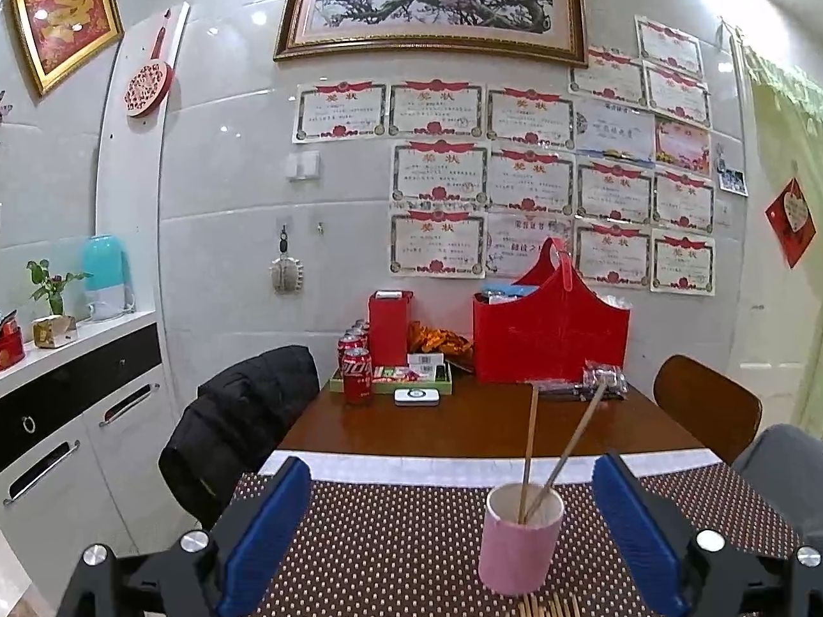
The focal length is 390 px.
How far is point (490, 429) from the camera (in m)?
0.758
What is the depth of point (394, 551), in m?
0.433
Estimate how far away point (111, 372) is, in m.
0.855
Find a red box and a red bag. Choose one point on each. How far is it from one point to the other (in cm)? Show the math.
Red box: pixel (388, 314), depth ~ 100.3 cm
Red bag: pixel (537, 337), depth ~ 97.5 cm
Offset across the image ~ 38.3 cm
Depth offset = 100.3 - 97.5 = 2.8 cm
Straight-line distance = sqrt(offset across the image**2 + depth offset**2) = sqrt(38.3**2 + 2.8**2) = 38.4 cm
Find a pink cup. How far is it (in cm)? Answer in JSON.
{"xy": [516, 556], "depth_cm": 35.1}
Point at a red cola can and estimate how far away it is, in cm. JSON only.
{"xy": [356, 365], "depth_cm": 83.0}
